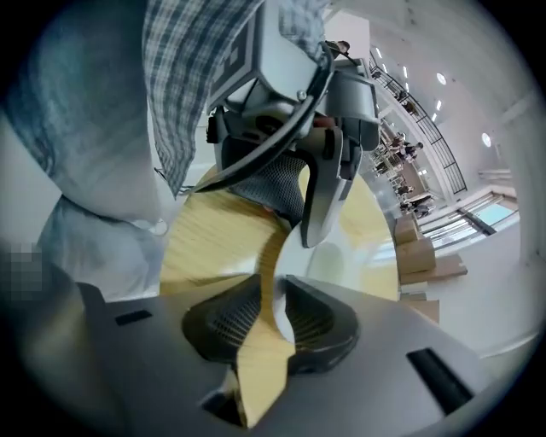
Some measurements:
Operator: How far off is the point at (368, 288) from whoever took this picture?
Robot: In camera coordinates, the point at (368, 288) has a depth of 8.0 inches.
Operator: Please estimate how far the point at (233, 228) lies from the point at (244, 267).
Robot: The point at (233, 228) and the point at (244, 267) are 1.4 inches apart.
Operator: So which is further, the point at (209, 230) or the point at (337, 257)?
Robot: Of the point at (209, 230) and the point at (337, 257), the one with the larger depth is the point at (337, 257).
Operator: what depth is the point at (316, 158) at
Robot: The distance from the camera to the point at (316, 158) comes out to 4.2 inches.
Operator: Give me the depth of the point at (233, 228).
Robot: Looking through the camera, the point at (233, 228) is about 4.5 inches away.
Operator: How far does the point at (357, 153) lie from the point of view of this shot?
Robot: The point at (357, 153) sits 4.4 inches from the camera.
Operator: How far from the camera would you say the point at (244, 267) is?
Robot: The camera sees the point at (244, 267) at a depth of 4.3 inches.
